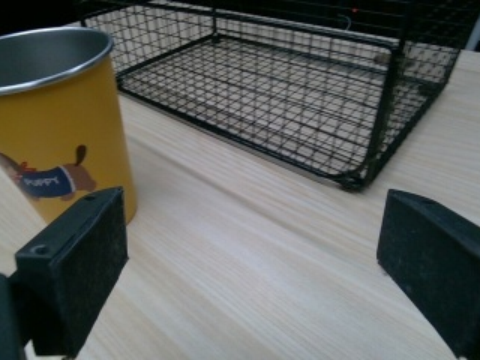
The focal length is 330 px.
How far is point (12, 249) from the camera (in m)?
0.211
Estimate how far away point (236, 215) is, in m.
0.223
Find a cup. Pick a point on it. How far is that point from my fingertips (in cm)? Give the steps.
Where the fingertips would meet: at (245, 198), depth ≈ 11.2 cm
Cup: at (39, 113), depth ≈ 14.1 cm
Forward = object depth - fingertip depth = 14.1 - 11.2 = 2.9 cm
Right of the fingertips ≈ -8.7 cm
Down from the fingertips ≈ -3.6 cm
Distance = √(forward² + right² + down²) = √(2.9² + (-8.7)² + (-3.6)²) = 9.9 cm
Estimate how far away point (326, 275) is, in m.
0.185
